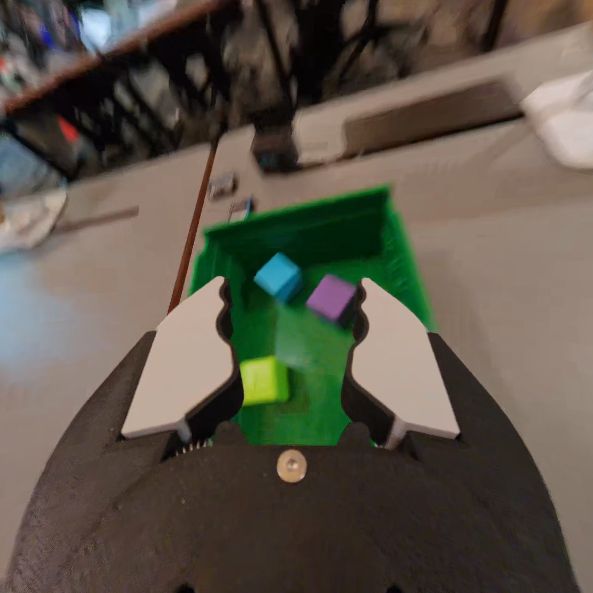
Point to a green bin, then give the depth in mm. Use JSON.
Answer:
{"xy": [407, 256], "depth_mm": 201}

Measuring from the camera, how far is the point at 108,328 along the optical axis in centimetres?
41.5

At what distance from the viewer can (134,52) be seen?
1312 mm

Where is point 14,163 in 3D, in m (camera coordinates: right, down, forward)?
(-3.434, -1.615, 3.028)

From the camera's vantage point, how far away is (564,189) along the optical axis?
0.951ft

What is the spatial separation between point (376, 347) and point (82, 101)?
242.4cm

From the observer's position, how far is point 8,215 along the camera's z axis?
710mm

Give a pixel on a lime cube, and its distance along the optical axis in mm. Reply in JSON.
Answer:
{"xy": [264, 380], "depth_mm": 250}

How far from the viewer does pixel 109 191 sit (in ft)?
2.01

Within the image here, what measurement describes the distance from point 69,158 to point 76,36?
4.790ft

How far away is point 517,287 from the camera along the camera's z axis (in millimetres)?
262

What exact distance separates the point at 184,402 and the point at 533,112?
0.53 m

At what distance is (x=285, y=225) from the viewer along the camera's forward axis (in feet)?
0.92

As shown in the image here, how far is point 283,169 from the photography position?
433mm

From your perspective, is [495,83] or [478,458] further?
[495,83]

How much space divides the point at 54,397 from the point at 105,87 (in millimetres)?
1902

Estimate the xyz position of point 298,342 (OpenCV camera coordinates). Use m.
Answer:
(0.002, 0.056, 0.303)

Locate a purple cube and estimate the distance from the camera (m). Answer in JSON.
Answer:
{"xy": [332, 298], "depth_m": 0.268}

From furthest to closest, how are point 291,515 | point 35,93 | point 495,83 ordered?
point 35,93 > point 495,83 > point 291,515

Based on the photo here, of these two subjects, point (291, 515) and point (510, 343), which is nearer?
point (291, 515)

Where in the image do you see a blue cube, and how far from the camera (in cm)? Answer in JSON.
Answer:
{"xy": [277, 277], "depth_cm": 29.9}
